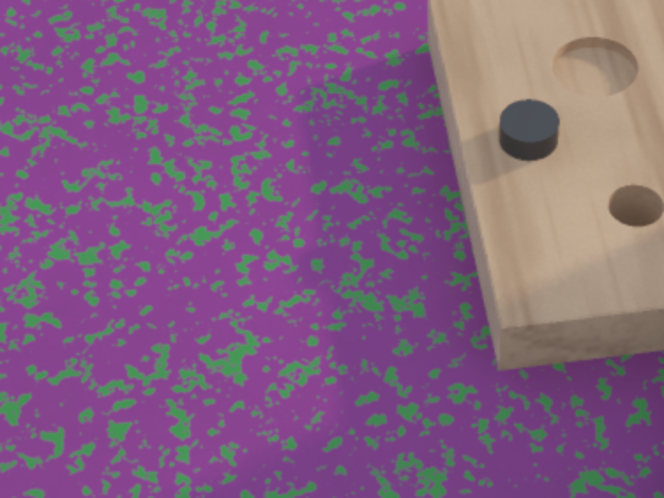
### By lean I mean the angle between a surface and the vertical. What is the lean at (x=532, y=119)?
Approximately 90°.

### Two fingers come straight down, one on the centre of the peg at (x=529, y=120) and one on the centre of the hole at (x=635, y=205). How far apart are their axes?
Approximately 3 cm.

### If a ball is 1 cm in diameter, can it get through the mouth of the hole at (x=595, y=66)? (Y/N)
Y.

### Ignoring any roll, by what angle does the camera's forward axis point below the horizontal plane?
Approximately 50°.

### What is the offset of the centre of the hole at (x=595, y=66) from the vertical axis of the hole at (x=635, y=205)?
Approximately 5 cm.

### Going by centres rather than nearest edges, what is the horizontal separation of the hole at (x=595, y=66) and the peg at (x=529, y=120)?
Approximately 3 cm.

